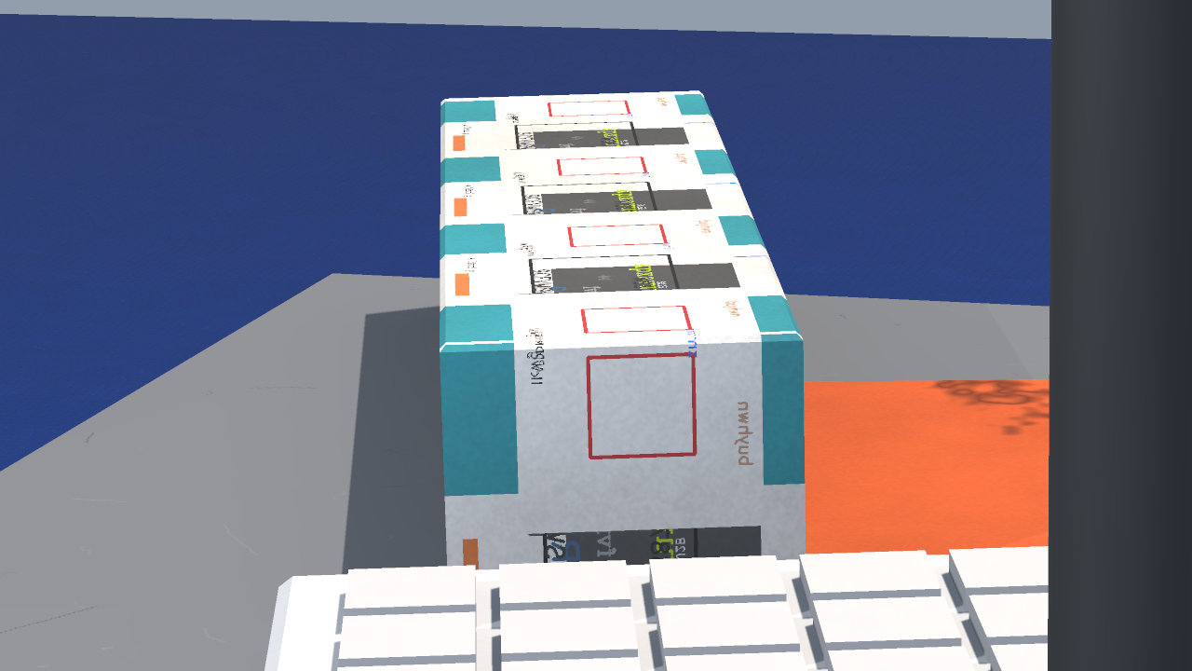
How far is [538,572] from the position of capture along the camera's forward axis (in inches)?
17.82

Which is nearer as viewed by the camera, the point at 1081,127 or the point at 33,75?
the point at 1081,127

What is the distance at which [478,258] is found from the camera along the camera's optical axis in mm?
529

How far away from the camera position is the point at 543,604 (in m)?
0.441

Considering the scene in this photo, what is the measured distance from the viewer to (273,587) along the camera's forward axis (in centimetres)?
50.6

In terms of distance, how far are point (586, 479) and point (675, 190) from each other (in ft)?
0.335

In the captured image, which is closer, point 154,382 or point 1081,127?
point 1081,127

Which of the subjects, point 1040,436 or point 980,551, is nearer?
point 980,551

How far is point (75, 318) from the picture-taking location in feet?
11.240

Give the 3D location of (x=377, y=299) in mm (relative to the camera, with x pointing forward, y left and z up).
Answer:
(677, 41, 7)

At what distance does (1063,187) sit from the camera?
10.79 inches

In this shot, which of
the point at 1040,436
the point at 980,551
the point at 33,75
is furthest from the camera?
the point at 33,75

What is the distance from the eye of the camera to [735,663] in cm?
41.7

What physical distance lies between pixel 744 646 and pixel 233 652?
86 millimetres

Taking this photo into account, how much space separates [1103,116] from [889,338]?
0.368 metres

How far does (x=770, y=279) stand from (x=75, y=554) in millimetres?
108

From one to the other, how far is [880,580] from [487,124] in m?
0.208

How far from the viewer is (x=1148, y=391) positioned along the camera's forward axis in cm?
27.5

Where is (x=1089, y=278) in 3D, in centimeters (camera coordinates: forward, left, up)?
(27.4, -3.7, 0.4)

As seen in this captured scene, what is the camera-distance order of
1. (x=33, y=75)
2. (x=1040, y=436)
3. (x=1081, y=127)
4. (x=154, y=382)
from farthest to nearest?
(x=33, y=75) → (x=154, y=382) → (x=1040, y=436) → (x=1081, y=127)

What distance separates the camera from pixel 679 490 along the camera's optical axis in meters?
0.483

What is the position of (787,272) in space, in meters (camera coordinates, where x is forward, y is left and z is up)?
(3.542, -0.188, 0.062)

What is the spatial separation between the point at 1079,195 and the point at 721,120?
4091mm
